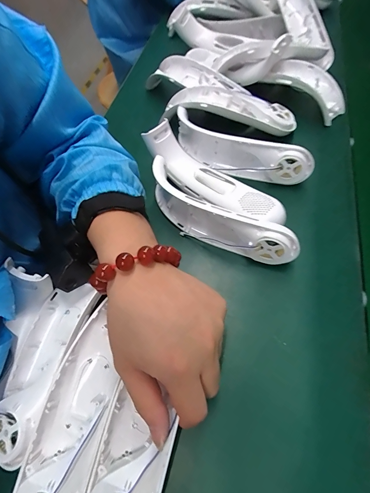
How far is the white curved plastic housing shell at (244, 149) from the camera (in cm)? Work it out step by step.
Endpoints: (178, 130), (311, 174)
Physical span: about 18.6 cm
Span in the image = sqrt((311 - 178)^2 + (174 - 130)^2) = 140 px
Focal length: about 270 px
Depth = focal length * physical span / span in the image = 270 * 18.6 / 140 = 35.9 cm
